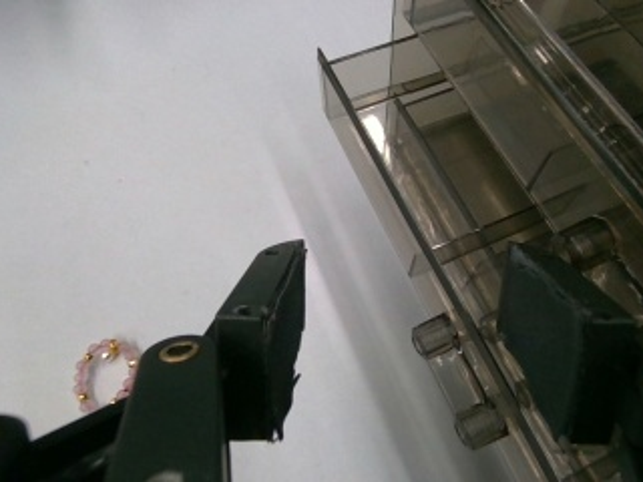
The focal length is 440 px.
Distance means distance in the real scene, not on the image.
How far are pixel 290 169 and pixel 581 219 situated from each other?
151 millimetres

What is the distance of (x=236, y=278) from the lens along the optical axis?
0.632 feet

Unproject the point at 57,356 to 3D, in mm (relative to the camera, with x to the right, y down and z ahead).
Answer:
(-107, 47, 187)

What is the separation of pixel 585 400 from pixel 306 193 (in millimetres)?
158

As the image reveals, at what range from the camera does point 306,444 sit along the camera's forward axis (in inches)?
6.32

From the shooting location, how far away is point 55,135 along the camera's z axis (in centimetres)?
23.9

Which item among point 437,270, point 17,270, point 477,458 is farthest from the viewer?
point 17,270

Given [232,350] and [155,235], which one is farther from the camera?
[155,235]

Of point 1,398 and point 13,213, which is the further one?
point 13,213

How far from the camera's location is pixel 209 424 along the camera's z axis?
5.7 cm

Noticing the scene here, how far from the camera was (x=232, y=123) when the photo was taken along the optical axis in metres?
0.230

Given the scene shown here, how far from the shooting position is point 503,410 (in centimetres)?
9.5

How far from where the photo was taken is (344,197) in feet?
0.668

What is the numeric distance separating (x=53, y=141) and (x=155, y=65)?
6.8 cm

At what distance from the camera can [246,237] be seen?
20.0 centimetres

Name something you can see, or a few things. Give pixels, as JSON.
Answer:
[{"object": "ring", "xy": [103, 370]}]

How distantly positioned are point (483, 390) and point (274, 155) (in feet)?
0.495

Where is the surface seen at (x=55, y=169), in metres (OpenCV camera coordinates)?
(-0.132, -0.036, 0.229)
